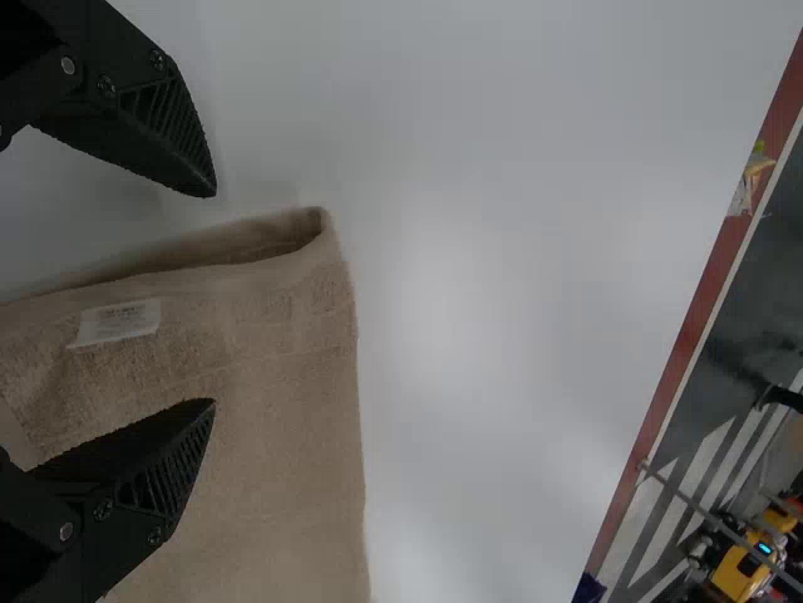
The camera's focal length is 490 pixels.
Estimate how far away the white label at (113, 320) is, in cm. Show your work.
Actual span ≈ 1.3 cm
Endpoints: (111, 306), (116, 340)
Span in pixels = √((116 - 111)² + (340 - 306)²) = 34 px
Depth = focal length × actual span / span in pixels = 490 × 1.3 / 34 = 18.7 cm
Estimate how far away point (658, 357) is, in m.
0.546
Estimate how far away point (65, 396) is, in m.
0.189
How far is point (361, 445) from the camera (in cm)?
30.4
